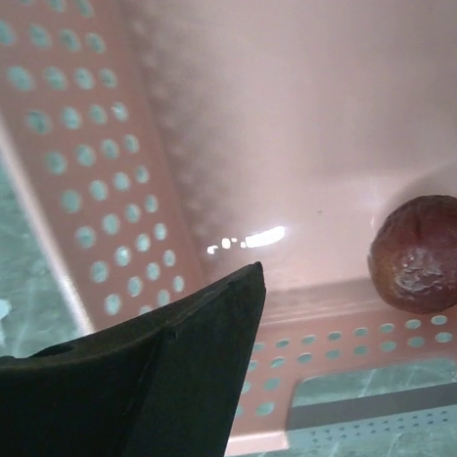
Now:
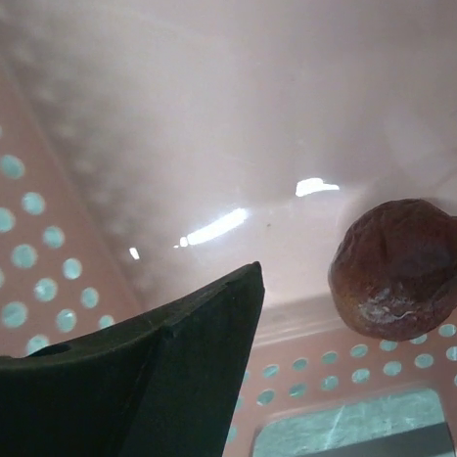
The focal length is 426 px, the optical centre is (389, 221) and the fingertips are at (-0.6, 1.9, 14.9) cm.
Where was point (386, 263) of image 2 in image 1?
[419, 240]
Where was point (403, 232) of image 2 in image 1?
[435, 217]
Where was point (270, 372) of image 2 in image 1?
[308, 341]
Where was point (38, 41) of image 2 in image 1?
[161, 51]
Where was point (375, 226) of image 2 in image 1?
[411, 213]
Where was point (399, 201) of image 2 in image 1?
[432, 195]
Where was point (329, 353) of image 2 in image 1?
[360, 329]
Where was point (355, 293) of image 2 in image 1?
[392, 263]
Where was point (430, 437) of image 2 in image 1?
[446, 393]
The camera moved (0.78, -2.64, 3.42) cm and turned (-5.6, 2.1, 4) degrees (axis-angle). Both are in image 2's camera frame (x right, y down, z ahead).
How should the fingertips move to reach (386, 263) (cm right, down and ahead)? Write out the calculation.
Same point in image 1: (419, 240)
Lens distortion: small
Without the rotation = (419, 240) rotated by (5.6, -2.1, -4) degrees = (403, 197)
Parallax in y = 197 − 263 = -66 px
Pixels from centre = 197 − 221 = -24 px
Depth = (focal length × move down − pixels from centre × move ahead) / parallax = (426 × (-2.64) − (-24) × 3.42) / (-66) = (-1124.64 − (-82.08)) / (-66) = -1042.56 / (-66) = 15.8 cm
Right of the camera = (x − centre x) × depth / focal length = (386 − 389) × 15.8 / 426 = -0.1 cm
Down from the camera = (y − centre y) × depth / focal length = (263 − 221) × 15.8 / 426 = 1.6 cm
From the fingertips = (right, down, depth) − fingertips = (-0.1, 1.6, 15.8) − (-0.6, 1.9, 14.9) = (0.5, -0.3, 0.9) cm
Is that point where the fingertips would close? maybe
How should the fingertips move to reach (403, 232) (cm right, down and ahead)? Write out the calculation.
Same point in image 1: (435, 217)
Lens distortion: small
Without the rotation = (435, 217) rotated by (5.6, -2.1, -4) degrees = (418, 173)
Parallax in y = 173 − 232 = -59 px
Pixels from centre = 173 − 221 = -48 px
Depth = (focal length × move down − pixels from centre × move ahead) / parallax = (426 × (-2.64) − (-48) × 3.42) / (-59) = (-1124.64 − (-164.16)) / (-59) = -960.48 / (-59) = 16.3 cm
Right of the camera = (x − centre x) × depth / focal length = (403 − 389) × 16.3 / 426 = 0.5 cm
Down from the camera = (y − centre y) × depth / focal length = (232 − 221) × 16.3 / 426 = 0.4 cm
From the fingertips = (right, down, depth) − fingertips = (0.5, 0.4, 16.3) − (-0.6, 1.9, 14.9) = (1.1, -1.5, 1.4) cm
Is that point where the fingertips would close? no
